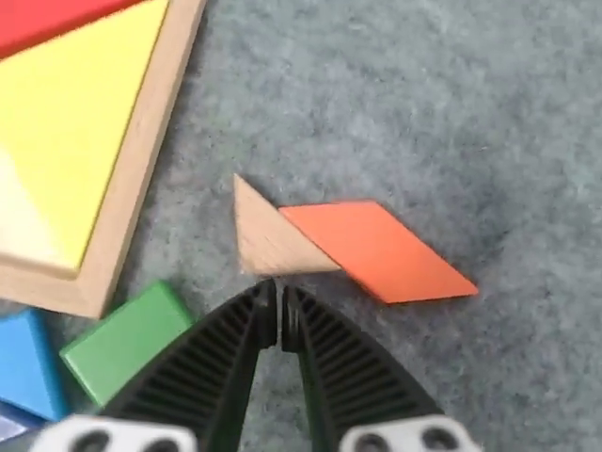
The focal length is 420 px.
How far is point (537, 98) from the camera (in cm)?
17.4
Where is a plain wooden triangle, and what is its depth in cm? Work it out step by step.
Location: (262, 241)
Edges: (242, 271), (288, 220)
Span in the image = √((288 - 242)² + (271 - 220)²) = 69 px
Actual span ≈ 2.3 cm
Depth = focal length × actual span / span in the image = 420 × 2.3 / 69 = 14.0 cm
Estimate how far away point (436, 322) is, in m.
0.152
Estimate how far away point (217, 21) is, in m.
0.157
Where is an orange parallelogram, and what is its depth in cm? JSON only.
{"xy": [376, 250], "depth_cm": 14.5}
